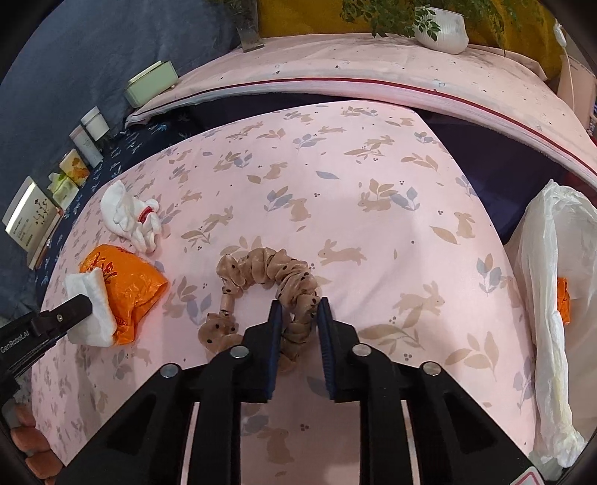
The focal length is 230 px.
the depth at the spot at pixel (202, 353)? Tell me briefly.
Looks like 0.126 m.
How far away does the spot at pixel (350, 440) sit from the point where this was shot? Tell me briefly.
Somewhere near 0.084 m.
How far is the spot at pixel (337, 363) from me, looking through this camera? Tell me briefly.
Somewhere near 0.073 m.
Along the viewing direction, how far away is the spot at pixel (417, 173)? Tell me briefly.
I'd say 0.164 m.
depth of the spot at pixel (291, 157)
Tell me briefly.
Roughly 0.208 m from the viewpoint.
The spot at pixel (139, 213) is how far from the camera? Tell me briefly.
Roughly 0.191 m from the viewpoint.
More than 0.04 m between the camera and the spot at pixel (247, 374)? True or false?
true
